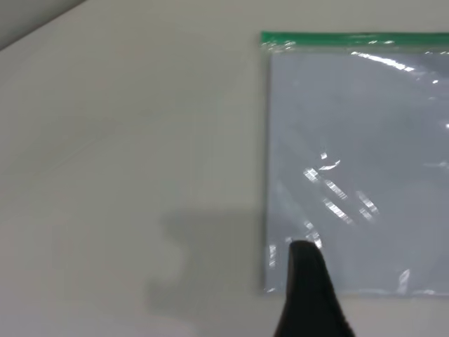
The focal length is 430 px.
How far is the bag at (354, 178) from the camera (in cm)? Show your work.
Actual size ≈ 23.7 cm
Endpoints: (354, 33), (354, 293)
Size in pixels = 293 − 33 = 260 px
Distance = focal length × actual size ÷ size in pixels = 430 × 23.7 ÷ 260 = 39.2 cm
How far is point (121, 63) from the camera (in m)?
0.415
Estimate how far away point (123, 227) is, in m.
0.388
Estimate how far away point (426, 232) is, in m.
0.380
